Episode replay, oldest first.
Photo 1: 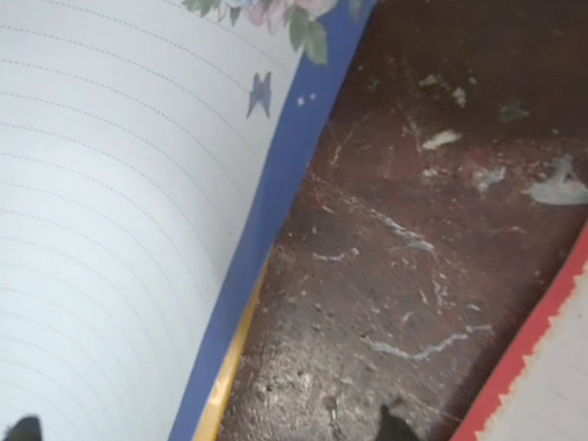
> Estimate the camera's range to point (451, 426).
0.207 m
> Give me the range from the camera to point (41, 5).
0.141 m
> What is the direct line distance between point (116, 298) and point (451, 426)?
0.117 m
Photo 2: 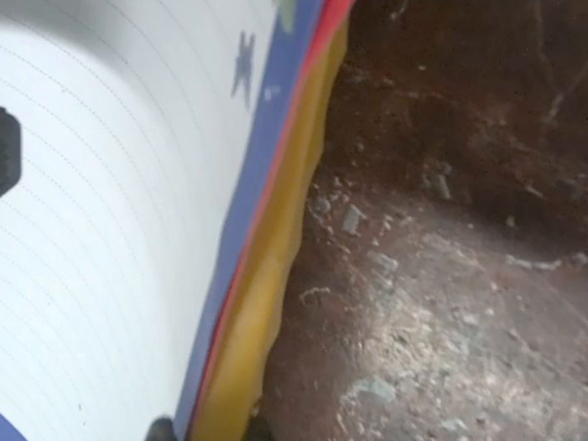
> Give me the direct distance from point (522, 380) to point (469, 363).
0.011 m
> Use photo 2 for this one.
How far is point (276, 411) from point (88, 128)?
0.094 m
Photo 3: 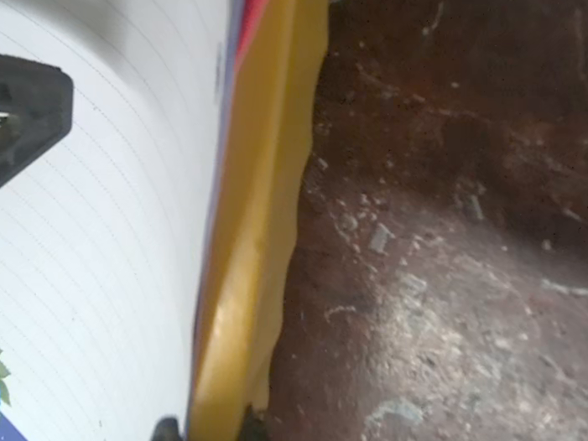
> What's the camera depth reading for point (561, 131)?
0.128 m
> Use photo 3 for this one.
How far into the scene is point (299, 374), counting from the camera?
0.171 m
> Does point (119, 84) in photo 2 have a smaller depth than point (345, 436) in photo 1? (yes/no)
yes
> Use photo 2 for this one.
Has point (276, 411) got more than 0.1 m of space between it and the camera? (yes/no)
yes
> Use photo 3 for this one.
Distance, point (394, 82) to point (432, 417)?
0.079 m
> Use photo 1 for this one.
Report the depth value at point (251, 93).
0.143 m
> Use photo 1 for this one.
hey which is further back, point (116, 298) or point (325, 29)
point (116, 298)
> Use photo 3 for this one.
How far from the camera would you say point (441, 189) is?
0.141 m
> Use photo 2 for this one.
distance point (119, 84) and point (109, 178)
0.025 m
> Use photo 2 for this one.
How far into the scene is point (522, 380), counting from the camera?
0.149 m
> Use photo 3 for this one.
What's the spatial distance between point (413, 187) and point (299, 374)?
0.062 m
